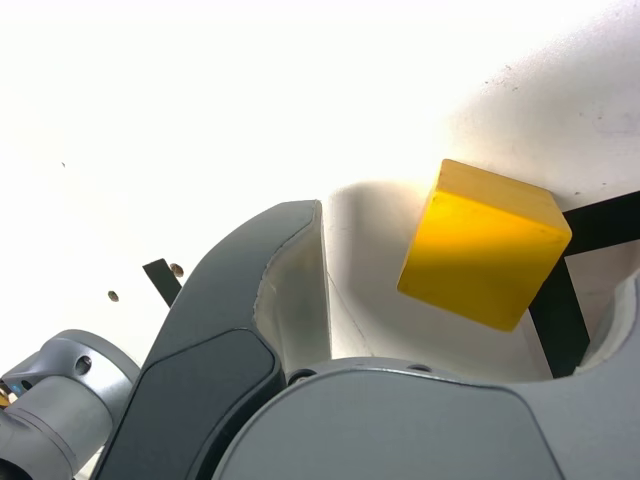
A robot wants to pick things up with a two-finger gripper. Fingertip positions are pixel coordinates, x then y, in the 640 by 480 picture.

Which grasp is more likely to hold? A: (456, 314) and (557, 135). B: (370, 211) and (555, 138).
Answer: A

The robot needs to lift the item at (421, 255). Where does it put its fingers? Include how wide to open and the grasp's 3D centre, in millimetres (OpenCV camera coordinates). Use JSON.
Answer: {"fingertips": [[371, 195], [592, 254]], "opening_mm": 82, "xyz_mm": [60, -7, 147]}

